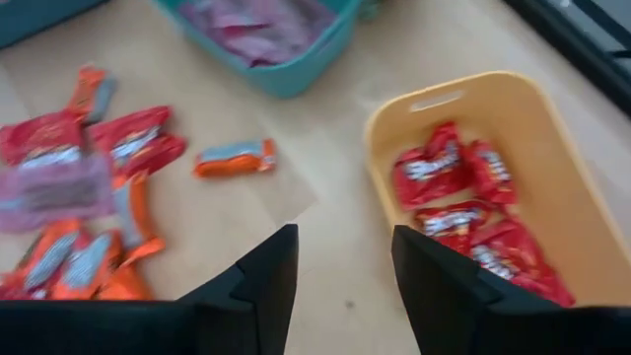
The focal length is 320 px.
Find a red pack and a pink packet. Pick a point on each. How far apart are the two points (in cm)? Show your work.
Red pack: at (430, 173), depth ~ 28.8 cm
Pink packet: at (51, 192), depth ~ 30.9 cm
Difference in the image plane ~ 36.6 cm
Depth difference = 30.9 - 28.8 = 2.1 cm
Total distance = sqrt(difference in the image plane**2 + depth difference**2) = sqrt(36.6**2 + 2.1**2) = 36.7 cm
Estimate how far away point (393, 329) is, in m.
0.278
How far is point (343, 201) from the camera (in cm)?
30.6
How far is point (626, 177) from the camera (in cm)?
30.3
